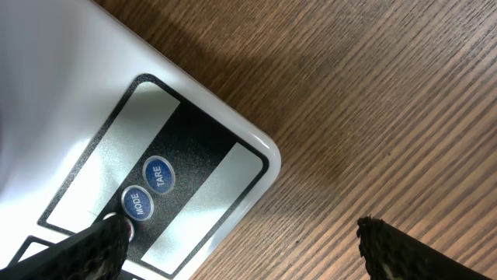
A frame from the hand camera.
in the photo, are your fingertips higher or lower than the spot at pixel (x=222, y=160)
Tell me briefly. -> In the photo, the fingertips appear lower than the spot at pixel (x=222, y=160).
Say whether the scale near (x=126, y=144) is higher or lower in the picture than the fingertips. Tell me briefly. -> In the picture, the scale near (x=126, y=144) appears higher than the fingertips.
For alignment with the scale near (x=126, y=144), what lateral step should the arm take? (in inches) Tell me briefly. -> My estimate is 1.6 inches left.
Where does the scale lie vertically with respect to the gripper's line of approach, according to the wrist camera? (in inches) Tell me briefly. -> The scale is 1.3 inches up.
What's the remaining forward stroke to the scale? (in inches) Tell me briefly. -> 0.2 inches forward.
